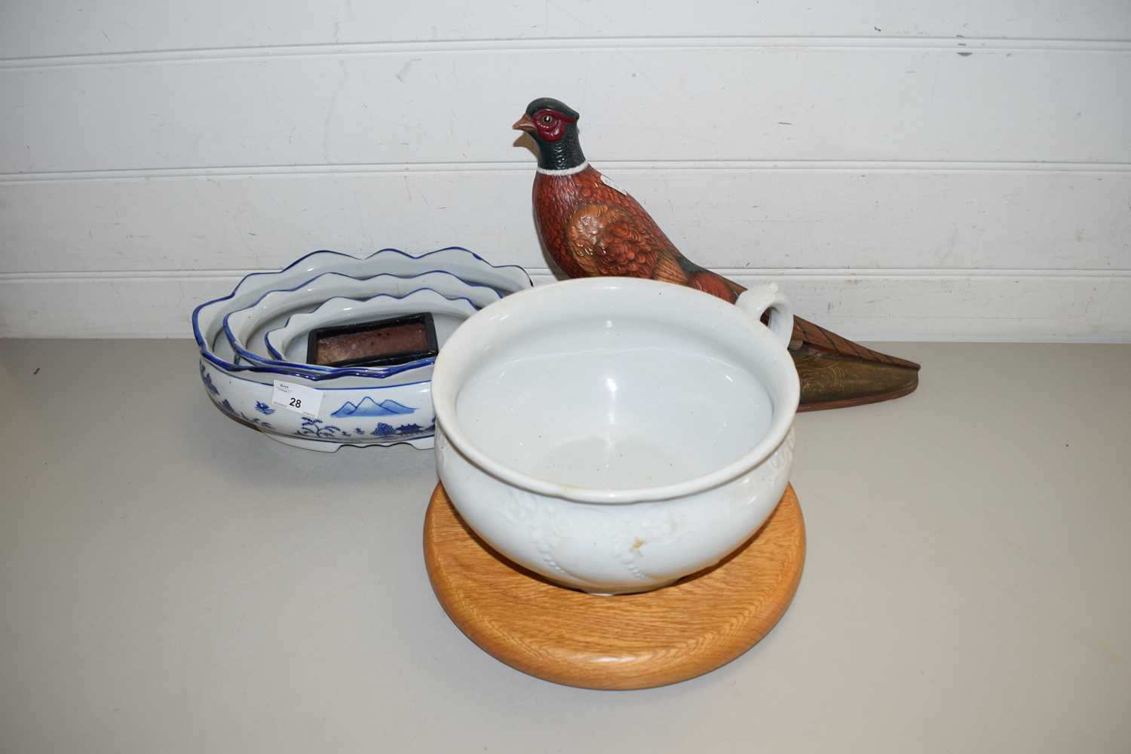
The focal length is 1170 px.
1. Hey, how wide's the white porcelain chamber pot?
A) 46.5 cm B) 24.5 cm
B
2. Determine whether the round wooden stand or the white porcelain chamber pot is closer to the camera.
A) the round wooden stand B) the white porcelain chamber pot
A
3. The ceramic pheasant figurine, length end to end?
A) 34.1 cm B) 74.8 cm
A
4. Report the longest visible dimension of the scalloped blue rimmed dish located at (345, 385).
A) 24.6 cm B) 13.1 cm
A
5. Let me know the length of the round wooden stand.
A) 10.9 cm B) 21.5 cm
B
